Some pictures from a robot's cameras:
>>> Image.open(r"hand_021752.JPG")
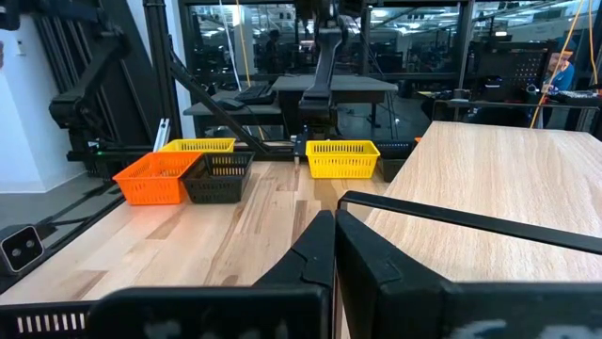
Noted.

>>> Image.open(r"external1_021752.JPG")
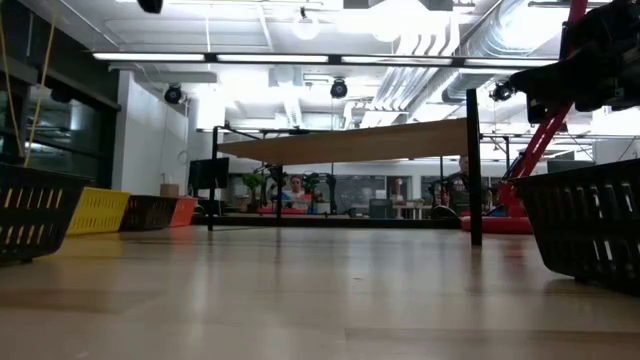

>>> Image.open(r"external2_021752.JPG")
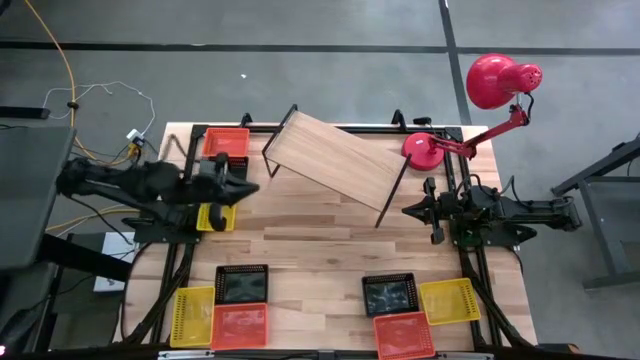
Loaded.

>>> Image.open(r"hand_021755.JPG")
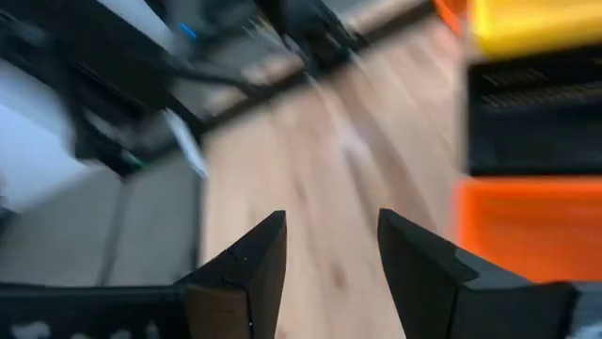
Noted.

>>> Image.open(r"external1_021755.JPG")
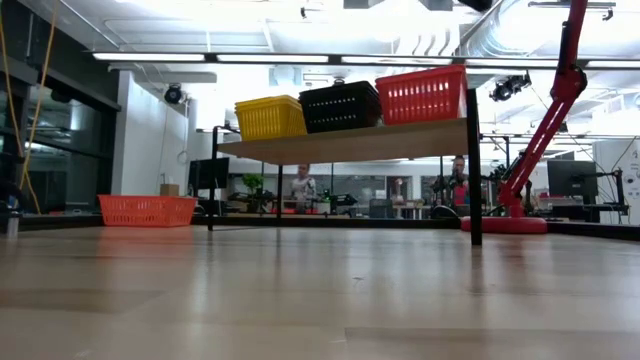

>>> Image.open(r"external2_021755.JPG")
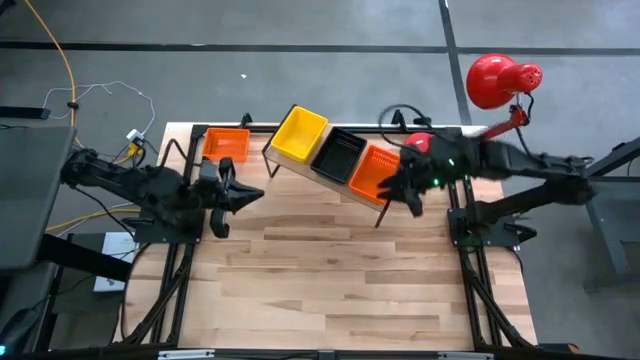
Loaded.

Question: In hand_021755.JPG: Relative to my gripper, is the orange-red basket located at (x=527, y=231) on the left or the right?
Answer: right

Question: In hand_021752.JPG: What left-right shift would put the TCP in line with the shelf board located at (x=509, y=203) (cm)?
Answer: right: 13.8

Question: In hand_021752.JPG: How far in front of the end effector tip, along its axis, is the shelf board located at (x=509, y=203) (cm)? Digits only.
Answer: 10.4

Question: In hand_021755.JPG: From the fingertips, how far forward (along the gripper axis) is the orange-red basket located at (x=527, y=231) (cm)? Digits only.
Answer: 11.1

